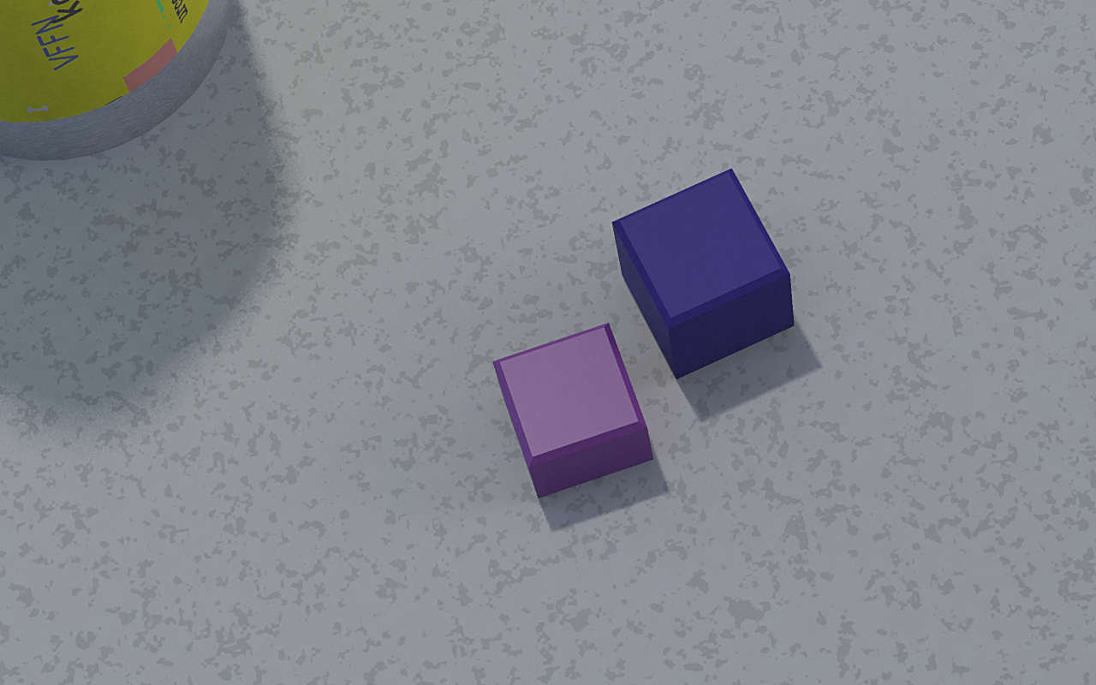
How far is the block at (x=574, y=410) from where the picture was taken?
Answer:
0.526 m.
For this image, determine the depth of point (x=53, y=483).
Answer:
0.549 m.
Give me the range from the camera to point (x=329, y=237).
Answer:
0.564 m.
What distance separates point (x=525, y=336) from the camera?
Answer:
0.551 m.
